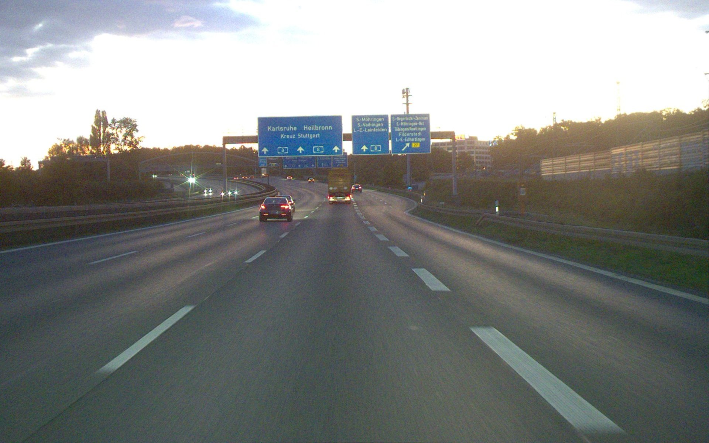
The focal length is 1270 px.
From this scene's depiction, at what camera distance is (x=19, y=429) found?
27.0 ft

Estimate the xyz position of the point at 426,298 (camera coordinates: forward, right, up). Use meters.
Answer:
(18.60, 1.09, -1.19)

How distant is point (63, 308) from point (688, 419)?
10205 mm

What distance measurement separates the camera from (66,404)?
9.25 m

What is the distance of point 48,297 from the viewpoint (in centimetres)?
1861

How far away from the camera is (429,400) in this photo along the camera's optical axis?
938 cm

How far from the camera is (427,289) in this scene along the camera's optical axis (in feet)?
66.7

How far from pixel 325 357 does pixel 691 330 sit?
480 centimetres

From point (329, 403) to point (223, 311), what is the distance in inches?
289

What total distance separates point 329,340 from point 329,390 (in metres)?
3.25

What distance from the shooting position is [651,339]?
13474mm

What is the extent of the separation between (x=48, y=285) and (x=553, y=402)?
1321 cm

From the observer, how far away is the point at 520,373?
10783 mm

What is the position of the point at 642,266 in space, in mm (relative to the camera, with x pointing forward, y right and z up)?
(25930, 5952, -1011)

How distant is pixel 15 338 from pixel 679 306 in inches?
353

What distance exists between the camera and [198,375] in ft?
34.8

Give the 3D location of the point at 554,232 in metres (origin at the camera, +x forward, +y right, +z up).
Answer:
(41.46, 6.63, -0.51)

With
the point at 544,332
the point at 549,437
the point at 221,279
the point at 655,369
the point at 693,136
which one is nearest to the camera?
the point at 549,437

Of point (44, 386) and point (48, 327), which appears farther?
point (48, 327)

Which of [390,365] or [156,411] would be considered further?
[390,365]

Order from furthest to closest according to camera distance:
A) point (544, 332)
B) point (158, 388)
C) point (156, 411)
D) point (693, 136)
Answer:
1. point (693, 136)
2. point (544, 332)
3. point (158, 388)
4. point (156, 411)

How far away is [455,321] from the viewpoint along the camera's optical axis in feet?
49.9

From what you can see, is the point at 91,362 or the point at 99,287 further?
the point at 99,287
